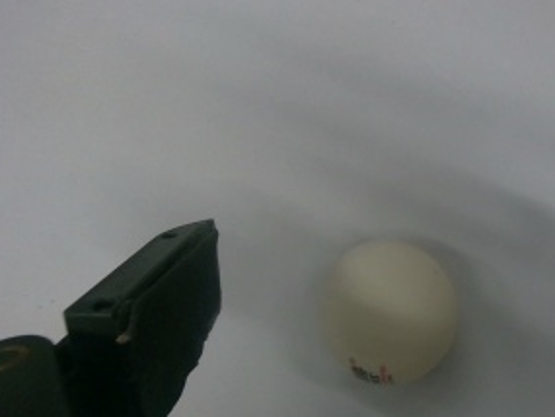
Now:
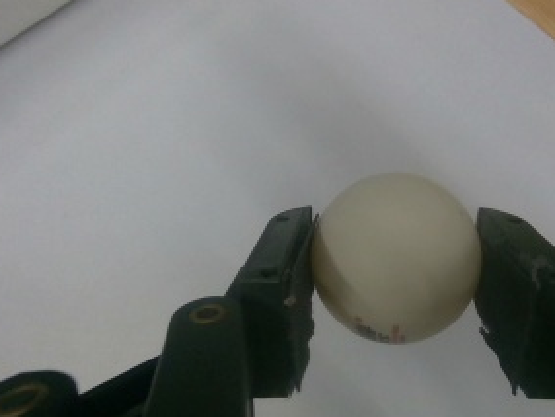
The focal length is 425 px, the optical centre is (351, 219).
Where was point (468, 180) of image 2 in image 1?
[90, 21]
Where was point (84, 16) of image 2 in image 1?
out of view
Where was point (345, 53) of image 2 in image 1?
out of view
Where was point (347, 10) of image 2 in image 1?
out of view
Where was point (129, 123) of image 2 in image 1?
out of view
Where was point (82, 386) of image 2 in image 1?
out of view
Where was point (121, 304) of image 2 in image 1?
out of view
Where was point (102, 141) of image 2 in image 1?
out of view
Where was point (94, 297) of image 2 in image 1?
out of view
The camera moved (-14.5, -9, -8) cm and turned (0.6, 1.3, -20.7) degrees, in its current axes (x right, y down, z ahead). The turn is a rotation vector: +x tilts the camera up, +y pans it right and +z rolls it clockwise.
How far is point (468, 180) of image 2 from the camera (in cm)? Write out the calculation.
Match in image 1: (90, 21)
Lens distortion: small
With the camera's turn undone = (90, 21) rotated by (-0.6, -1.3, 20.7) degrees = (166, -58)
Parallax in x = 166 - 468 = -302 px
Pixels from centre = 166 - 351 = -185 px
Depth = (focal length * move right - pixels from centre * move ahead) / parallax = (425 * (-14.5) - (-185) * (-8)) / (-302) = (-6162.5 - 1480) / (-302) = -7642.5 / (-302) = 25.3 cm
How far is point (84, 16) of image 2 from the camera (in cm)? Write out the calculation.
Match in image 1: out of view, so can't triangulate
Estimated depth ≈ 24.8 cm
